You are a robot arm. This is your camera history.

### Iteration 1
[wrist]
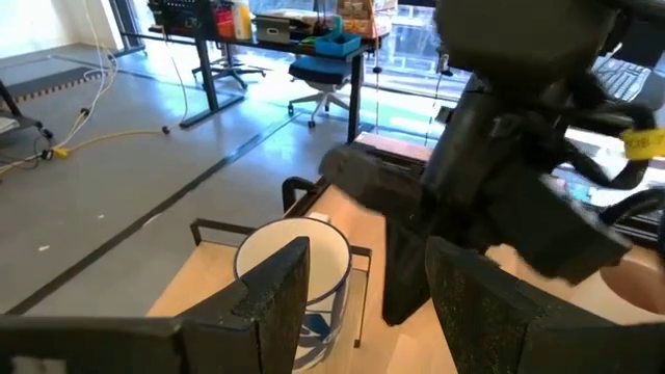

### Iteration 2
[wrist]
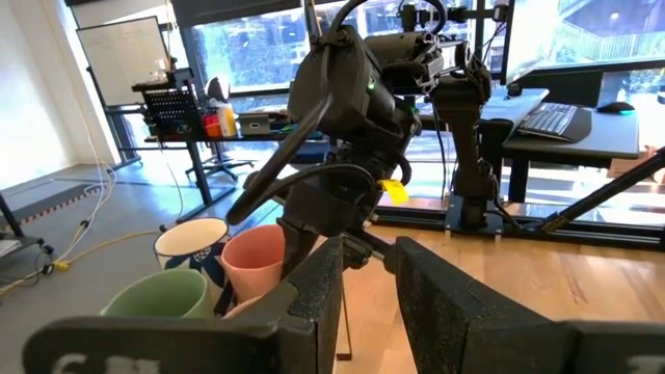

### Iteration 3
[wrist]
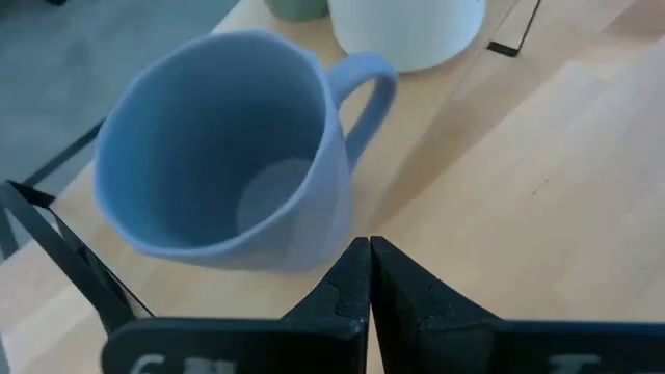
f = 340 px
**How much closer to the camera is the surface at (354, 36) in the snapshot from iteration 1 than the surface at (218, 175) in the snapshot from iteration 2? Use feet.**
5.7 feet

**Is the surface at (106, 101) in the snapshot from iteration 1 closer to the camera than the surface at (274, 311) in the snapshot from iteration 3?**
no

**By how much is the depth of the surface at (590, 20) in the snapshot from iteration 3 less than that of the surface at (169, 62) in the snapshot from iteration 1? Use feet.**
11.4 feet

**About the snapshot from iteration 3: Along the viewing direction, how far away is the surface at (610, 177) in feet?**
approximately 1.1 feet

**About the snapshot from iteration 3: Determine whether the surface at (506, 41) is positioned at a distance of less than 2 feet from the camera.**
yes

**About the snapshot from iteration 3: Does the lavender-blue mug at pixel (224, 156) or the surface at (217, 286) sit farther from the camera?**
the surface at (217, 286)

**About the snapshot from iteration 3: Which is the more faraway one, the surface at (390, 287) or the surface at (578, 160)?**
the surface at (578, 160)

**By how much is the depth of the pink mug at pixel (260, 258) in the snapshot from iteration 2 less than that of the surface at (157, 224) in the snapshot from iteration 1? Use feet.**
4.8 feet

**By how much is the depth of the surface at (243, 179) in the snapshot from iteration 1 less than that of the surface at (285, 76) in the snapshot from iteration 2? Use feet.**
5.0 feet

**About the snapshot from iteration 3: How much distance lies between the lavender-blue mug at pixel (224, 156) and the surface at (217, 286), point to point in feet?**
approximately 0.3 feet

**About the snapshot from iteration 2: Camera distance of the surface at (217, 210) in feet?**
approximately 10.0 feet

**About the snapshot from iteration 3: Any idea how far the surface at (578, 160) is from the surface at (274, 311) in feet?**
approximately 1.1 feet

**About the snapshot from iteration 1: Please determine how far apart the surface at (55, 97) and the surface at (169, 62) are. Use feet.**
approximately 3.9 feet

